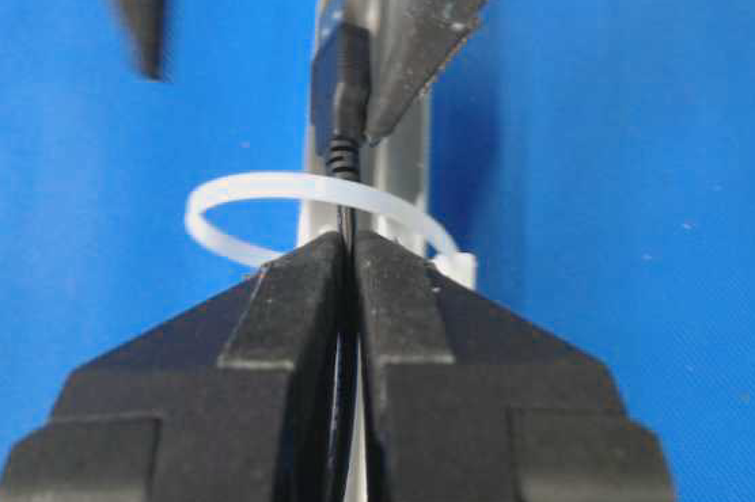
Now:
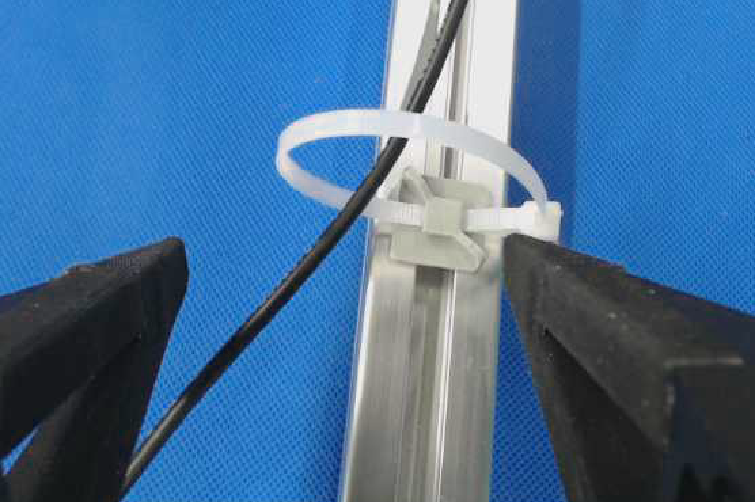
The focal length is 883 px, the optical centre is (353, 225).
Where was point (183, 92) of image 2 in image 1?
[118, 158]
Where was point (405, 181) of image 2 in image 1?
hidden
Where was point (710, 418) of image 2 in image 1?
on the gripper
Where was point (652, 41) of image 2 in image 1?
[570, 92]
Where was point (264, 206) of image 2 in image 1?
[198, 266]
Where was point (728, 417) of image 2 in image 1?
on the gripper
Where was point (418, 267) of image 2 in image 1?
hidden
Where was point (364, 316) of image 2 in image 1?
hidden
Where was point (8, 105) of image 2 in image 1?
out of view
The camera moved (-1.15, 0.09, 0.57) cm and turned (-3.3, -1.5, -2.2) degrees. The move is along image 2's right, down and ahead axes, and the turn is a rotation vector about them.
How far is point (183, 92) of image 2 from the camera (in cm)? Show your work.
Same point in image 1: (118, 158)
Lens distortion: small
With the camera's turn undone = (118, 158) rotated by (3.3, 1.5, 2.2) degrees = (145, 99)
Shift in x = 145 - 183 = -38 px
Pixels from centre = 145 - 353 = -208 px
Depth = (focal length × move right - pixels from centre × move ahead) / shift = (883 × (-1.15) - (-208) × 0.57) / (-38) = (-1015.45 - (-118.56)) / (-38) = -896.89 / (-38) = 23.6 cm
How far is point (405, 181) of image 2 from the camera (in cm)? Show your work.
Same point in image 1: hidden, so can't triangulate
Estimated depth ≈ 18.9 cm
